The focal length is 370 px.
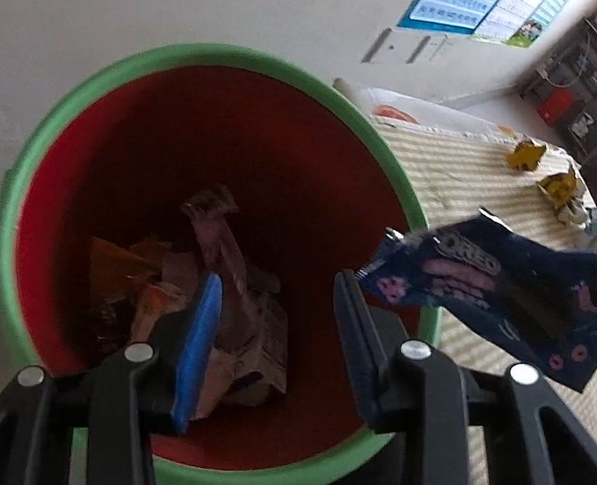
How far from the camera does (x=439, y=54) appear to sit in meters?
0.818

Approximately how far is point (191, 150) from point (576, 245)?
1.579ft

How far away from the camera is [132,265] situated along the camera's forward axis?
0.300 metres

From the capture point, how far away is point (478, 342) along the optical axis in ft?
0.807

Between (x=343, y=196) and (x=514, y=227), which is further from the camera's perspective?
(x=514, y=227)

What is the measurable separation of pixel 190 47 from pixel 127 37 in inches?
7.63

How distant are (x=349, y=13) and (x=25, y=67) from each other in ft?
1.509

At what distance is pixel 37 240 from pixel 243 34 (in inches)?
14.73

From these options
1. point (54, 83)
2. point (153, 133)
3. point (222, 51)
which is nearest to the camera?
point (222, 51)

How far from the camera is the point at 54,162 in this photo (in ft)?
0.544

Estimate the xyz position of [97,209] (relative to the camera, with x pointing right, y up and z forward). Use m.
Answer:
(-0.152, 0.021, 0.253)

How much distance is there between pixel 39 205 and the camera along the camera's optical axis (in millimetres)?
164

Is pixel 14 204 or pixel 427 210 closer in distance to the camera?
pixel 14 204

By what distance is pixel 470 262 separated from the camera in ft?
0.436

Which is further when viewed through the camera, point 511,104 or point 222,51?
point 511,104

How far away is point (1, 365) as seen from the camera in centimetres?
44.5

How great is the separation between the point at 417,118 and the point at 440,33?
1.800ft

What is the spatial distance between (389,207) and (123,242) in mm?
235

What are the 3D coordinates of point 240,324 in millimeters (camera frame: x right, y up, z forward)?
(-47, -69, 305)

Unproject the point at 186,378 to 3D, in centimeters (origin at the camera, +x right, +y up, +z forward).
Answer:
(-2.5, -3.2, 7.8)

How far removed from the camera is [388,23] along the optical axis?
22.54 inches

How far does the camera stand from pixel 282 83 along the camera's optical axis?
0.743 feet

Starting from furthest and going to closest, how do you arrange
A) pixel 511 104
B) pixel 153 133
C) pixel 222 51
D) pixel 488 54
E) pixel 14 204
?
1. pixel 511 104
2. pixel 488 54
3. pixel 153 133
4. pixel 222 51
5. pixel 14 204
